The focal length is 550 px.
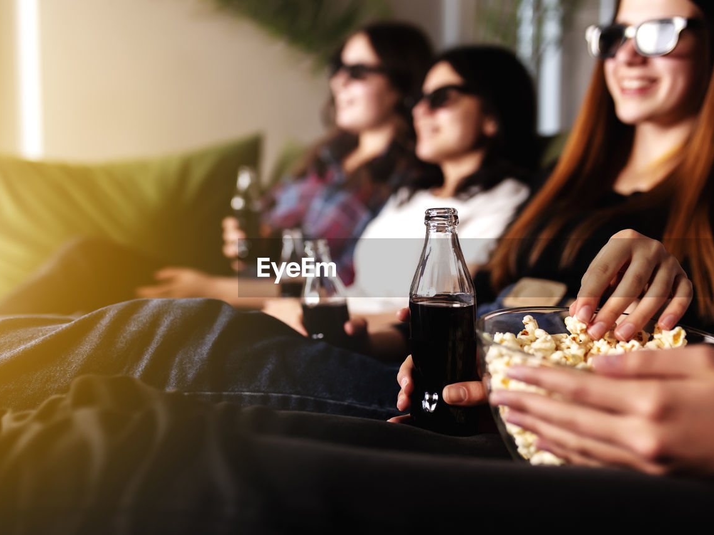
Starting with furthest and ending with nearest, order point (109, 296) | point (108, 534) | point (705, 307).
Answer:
point (109, 296), point (705, 307), point (108, 534)

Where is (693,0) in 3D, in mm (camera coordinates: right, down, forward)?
(489, -388, 802)

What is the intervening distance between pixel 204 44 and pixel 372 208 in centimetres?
113

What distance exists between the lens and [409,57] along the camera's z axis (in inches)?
63.5

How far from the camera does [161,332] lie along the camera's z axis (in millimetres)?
624

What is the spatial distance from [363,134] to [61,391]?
4.30 feet

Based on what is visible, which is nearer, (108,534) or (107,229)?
(108,534)

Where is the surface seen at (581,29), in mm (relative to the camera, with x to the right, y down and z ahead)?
(991, -1053, 2446)

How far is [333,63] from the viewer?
1.72 m

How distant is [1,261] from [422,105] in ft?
3.48

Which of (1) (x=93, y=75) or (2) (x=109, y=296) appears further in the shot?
(1) (x=93, y=75)

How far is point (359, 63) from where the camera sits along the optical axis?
63.4 inches

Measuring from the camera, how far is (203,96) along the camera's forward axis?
219cm

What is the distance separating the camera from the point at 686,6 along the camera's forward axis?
0.81 m

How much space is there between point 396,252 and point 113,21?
1526 mm

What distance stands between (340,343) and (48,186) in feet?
3.46

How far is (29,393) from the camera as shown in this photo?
56 centimetres

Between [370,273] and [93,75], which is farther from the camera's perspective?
[93,75]

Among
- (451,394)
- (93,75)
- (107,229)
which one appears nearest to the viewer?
(451,394)

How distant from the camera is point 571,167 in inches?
40.5

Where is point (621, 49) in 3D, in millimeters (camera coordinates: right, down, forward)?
(428, -354, 896)

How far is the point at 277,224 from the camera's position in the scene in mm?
1731

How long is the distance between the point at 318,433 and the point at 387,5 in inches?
84.6
